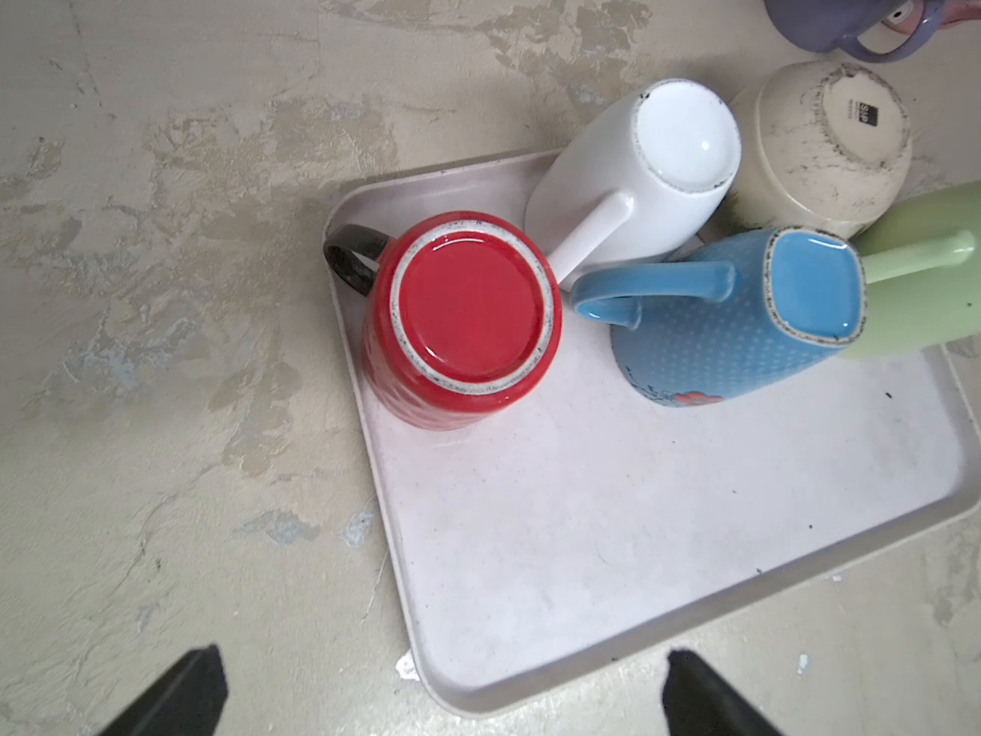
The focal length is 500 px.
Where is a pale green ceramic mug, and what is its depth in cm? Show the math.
Location: (979, 252)
Edge pixels: (938, 190), (976, 333)
Size in the image = sqrt((976 - 938)^2 + (333 - 190)^2) = 148 px
Real size: about 7.0 cm
Depth = focal length * real size / size in the image = 500 * 7.0 / 148 = 23.6 cm
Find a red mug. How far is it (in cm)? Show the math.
Location: (464, 302)
Edge pixels: (423, 220), (490, 413)
Size in the image = sqrt((490 - 423)^2 + (413 - 220)^2) = 204 px
Real size: about 7.6 cm
Depth = focal length * real size / size in the image = 500 * 7.6 / 204 = 18.6 cm
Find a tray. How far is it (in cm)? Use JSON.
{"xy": [599, 518], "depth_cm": 28.2}
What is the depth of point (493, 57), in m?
0.317
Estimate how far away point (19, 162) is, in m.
0.266
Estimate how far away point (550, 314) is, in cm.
20.3
